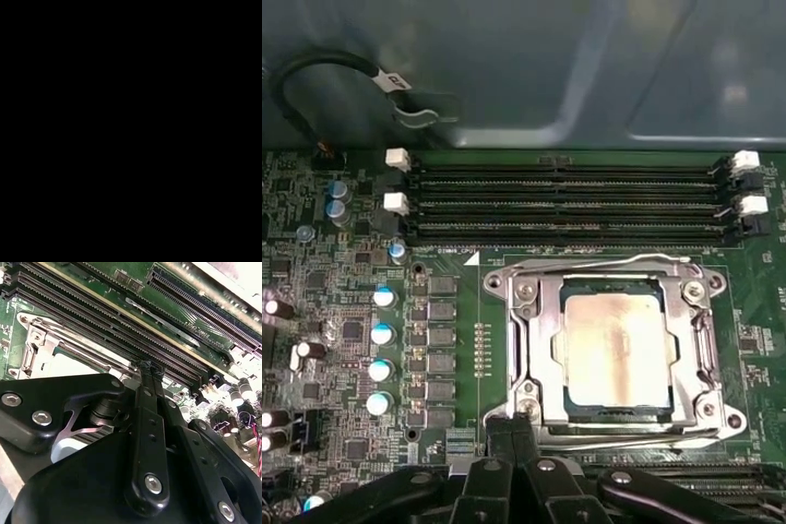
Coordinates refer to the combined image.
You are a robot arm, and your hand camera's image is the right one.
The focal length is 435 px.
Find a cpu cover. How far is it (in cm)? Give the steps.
Pixel: (535, 328)
Edges: (612, 261), (616, 446)
Size in the image = √((616 - 612)² + (446 - 261)²) = 185 px
Actual size ≈ 7.3 cm
Depth = focal length · actual size / size in the image = 435 · 7.3 / 185 = 17.2 cm
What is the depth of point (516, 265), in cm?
18.3
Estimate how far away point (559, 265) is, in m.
0.180
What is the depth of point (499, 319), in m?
0.178
